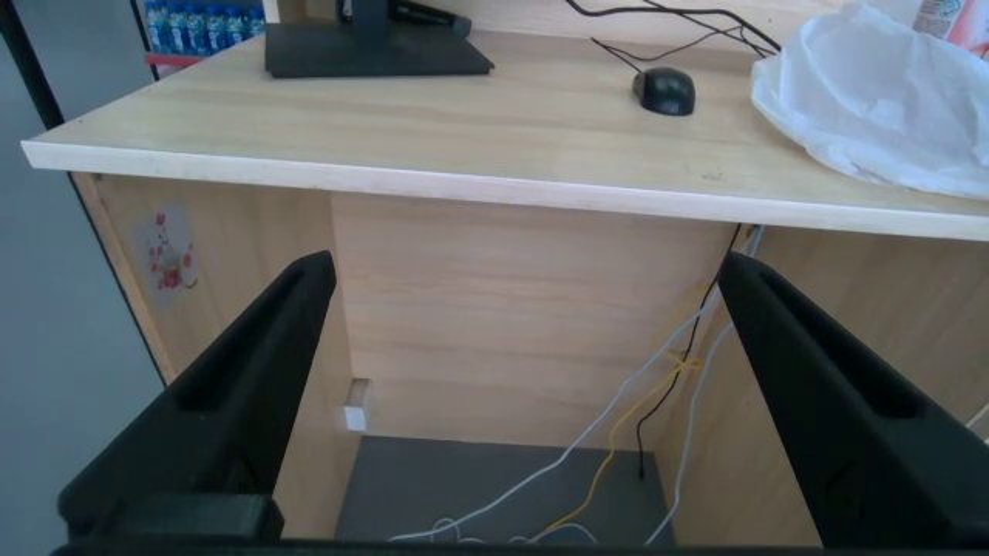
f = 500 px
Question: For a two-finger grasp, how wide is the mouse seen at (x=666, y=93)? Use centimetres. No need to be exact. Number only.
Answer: 5

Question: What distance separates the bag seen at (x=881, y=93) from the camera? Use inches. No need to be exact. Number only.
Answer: 14

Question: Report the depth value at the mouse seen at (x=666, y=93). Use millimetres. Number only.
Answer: 457

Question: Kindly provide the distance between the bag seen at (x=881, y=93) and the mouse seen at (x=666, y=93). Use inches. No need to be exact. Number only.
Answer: 6

